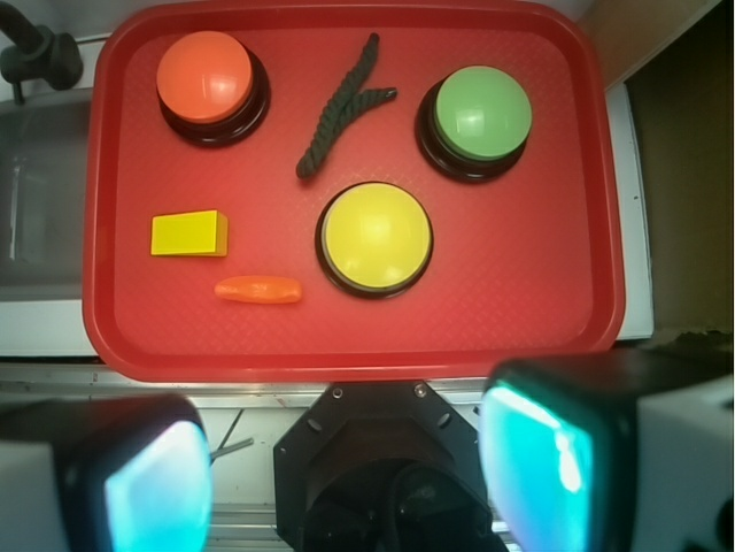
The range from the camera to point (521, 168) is 29.4 cm.
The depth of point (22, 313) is 28.3 cm.
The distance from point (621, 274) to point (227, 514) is 35.0 cm.
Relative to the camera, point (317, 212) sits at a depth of 28.9 cm.
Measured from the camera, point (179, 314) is 28.3 cm away.
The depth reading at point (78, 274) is 28.6 cm.
